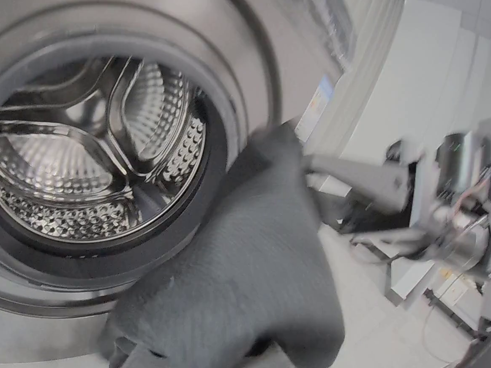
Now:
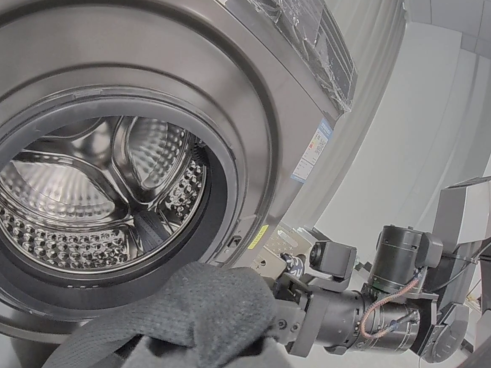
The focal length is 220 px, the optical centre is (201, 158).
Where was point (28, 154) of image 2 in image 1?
[23, 126]
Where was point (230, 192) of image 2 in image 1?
[230, 147]
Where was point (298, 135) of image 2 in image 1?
[299, 92]
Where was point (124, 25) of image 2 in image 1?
out of view
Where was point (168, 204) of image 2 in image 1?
[166, 175]
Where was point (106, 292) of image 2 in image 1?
[105, 260]
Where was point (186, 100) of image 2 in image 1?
[184, 43]
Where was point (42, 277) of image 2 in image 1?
[38, 246]
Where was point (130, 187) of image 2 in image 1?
[127, 158]
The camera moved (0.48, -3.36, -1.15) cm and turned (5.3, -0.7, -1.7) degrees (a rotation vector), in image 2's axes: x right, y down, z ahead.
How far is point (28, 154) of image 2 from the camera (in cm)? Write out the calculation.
Match in image 1: (23, 126)
Lens distortion: too large to triangulate
Estimated depth ≈ 39.2 cm
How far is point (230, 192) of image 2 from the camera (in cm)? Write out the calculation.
Match in image 1: (230, 147)
Lens distortion: small
Corrected for the turn = (230, 147) rotated by (-5.3, 0.7, 1.7) degrees = (233, 168)
Shift in y = 168 − 192 = -24 px
Pixels from centre = 168 − 158 = 10 px
Depth = (focal length × move down − pixels from centre × move ahead) ÷ shift = (220 × (-3.36) − 10 × (-1.15)) ÷ (-24) = (-739.2 − (-11.5)) ÷ (-24) = -727.7 ÷ (-24) = 30.3 cm
